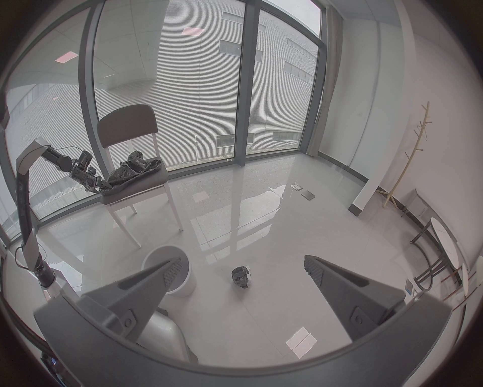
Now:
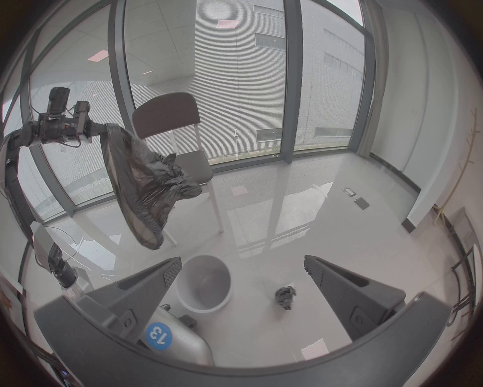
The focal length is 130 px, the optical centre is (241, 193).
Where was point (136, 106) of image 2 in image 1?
[99, 113]
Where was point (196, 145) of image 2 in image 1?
[154, 152]
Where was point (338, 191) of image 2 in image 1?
[287, 187]
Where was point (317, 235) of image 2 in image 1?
[268, 225]
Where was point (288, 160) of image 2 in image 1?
[241, 163]
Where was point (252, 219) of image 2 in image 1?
[209, 216]
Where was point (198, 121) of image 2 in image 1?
[157, 130]
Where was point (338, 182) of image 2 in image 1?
[288, 180]
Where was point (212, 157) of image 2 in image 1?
[173, 164]
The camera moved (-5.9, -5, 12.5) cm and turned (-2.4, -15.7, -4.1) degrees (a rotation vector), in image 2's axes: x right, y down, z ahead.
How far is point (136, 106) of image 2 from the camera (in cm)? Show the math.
Match in image 1: (99, 113)
Lens distortion: too large to triangulate
Estimated depth ≈ 78.7 cm
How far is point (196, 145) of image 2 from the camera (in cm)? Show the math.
Match in image 1: (154, 152)
Lens distortion: too large to triangulate
Estimated depth ≈ 119.2 cm
